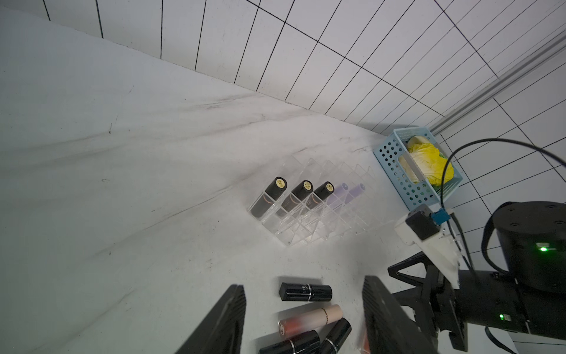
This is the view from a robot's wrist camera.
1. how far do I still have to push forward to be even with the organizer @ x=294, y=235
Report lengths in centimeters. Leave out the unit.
18
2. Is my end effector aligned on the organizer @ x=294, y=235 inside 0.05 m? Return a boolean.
False
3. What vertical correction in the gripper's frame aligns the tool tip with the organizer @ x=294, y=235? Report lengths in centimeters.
down by 13
